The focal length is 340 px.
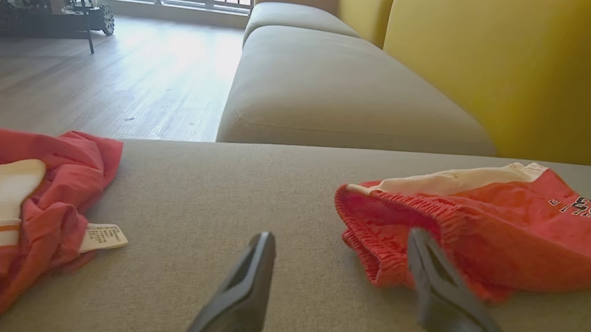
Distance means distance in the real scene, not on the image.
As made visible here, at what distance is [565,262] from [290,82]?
0.657 metres

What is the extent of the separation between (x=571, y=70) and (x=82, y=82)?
1.906 m

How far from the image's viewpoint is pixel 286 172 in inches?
14.64

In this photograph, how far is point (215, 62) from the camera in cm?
229.0

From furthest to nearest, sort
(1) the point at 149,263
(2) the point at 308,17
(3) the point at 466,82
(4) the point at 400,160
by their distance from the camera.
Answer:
1. (2) the point at 308,17
2. (3) the point at 466,82
3. (4) the point at 400,160
4. (1) the point at 149,263

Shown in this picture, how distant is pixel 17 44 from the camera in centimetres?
218.5

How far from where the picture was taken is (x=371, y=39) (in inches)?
65.74

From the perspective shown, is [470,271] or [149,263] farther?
[149,263]

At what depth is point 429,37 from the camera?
3.610 feet

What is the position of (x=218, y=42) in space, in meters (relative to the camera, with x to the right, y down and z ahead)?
(-0.592, -0.957, 2.808)

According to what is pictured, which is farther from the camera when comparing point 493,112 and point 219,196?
point 493,112

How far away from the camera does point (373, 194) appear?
231 mm

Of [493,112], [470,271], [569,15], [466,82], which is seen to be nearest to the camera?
[470,271]

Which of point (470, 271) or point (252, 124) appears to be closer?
point (470, 271)

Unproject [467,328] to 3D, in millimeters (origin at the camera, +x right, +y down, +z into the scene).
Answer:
(35, 34, 65)

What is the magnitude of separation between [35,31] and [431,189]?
9.490 ft

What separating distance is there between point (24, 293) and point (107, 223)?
0.073 metres

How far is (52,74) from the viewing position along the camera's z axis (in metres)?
1.782

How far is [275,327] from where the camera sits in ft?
0.678

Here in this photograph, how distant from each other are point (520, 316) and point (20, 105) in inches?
68.75

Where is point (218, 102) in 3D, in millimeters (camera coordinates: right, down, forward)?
(-357, -294, 1677)

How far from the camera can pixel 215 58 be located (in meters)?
2.383
